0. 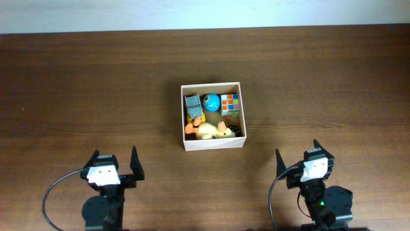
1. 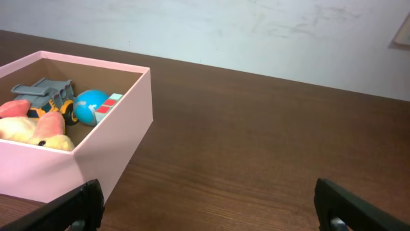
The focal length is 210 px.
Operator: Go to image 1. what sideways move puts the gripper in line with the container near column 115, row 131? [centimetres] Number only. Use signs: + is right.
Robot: -10.6
